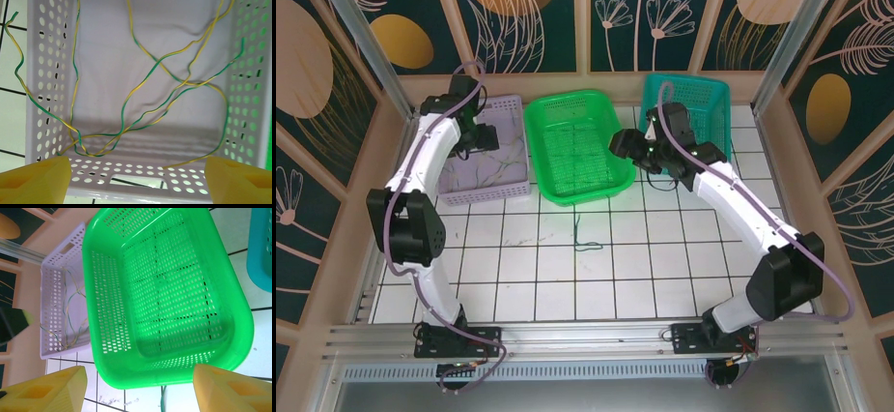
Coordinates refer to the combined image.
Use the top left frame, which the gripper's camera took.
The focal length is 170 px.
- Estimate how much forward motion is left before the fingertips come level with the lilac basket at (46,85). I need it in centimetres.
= 12.7
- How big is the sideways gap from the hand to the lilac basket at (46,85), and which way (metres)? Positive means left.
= +0.112
